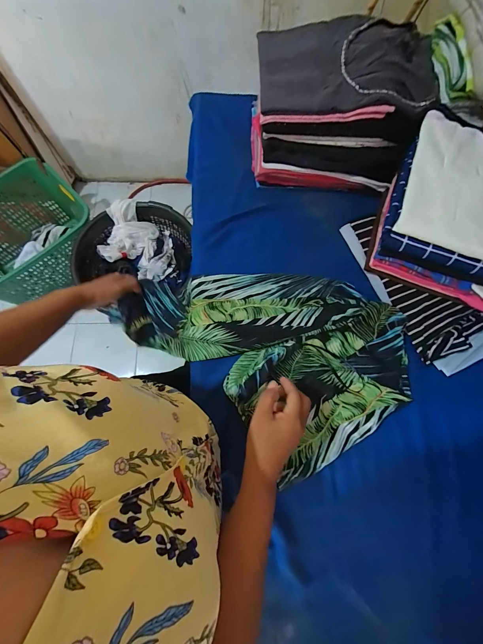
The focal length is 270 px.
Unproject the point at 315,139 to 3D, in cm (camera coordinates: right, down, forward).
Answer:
(13.1, -32.4, 48.6)

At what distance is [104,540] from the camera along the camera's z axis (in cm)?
16.2

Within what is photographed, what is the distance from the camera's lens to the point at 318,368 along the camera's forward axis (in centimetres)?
46.3

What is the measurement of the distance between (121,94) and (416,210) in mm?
1455

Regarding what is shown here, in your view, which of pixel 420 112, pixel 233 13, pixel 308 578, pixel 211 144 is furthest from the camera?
pixel 233 13

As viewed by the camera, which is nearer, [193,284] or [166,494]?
[166,494]

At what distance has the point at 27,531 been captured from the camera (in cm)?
13.8

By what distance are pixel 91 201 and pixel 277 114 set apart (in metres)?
1.486

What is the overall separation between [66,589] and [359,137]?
0.645 meters

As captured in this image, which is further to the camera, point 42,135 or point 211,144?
point 42,135

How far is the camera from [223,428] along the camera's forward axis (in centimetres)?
42.5

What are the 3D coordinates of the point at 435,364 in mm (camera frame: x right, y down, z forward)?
(336, 74, 473)

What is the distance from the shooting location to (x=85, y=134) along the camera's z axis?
1374 millimetres

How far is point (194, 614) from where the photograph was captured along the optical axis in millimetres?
174

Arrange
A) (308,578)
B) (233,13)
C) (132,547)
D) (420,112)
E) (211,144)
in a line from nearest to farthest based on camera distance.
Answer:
(132,547)
(308,578)
(420,112)
(211,144)
(233,13)

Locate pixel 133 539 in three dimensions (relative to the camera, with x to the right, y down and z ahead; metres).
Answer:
(-0.068, 0.137, 0.173)

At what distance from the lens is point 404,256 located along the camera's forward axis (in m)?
0.443

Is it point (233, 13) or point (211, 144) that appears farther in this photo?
point (233, 13)

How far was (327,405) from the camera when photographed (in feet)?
1.486

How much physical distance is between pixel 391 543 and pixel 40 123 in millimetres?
1975

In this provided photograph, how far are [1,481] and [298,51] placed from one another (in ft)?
2.289

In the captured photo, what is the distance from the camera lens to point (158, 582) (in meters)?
0.167

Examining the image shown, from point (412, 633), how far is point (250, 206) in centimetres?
72.8
